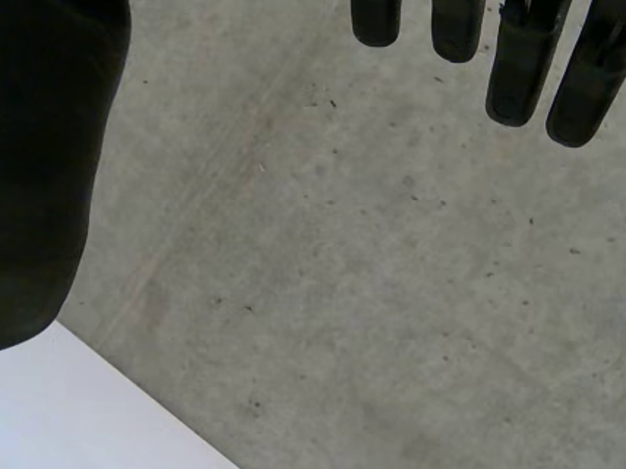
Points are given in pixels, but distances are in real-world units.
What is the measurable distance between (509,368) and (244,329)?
31.5 cm

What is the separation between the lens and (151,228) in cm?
73.1

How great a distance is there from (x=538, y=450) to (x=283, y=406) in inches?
11.84

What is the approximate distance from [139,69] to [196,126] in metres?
0.105

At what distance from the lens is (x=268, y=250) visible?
0.699m

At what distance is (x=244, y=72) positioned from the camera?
71.0 centimetres

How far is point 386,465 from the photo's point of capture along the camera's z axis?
2.175 ft

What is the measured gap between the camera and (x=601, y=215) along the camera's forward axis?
0.620 metres

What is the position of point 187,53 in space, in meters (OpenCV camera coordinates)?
(-0.152, -0.221, 0.725)

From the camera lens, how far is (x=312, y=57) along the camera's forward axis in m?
0.693

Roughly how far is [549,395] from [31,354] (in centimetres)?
58.7

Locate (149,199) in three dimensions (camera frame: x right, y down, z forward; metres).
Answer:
(-0.202, -0.043, 0.732)

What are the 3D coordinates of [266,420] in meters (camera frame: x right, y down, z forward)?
(-0.056, 0.226, 0.695)

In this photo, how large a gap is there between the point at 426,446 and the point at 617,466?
0.695 feet

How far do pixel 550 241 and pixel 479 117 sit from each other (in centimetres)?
16.1

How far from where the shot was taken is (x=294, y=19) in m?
0.698

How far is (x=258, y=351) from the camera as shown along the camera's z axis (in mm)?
699

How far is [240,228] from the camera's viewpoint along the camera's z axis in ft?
2.320
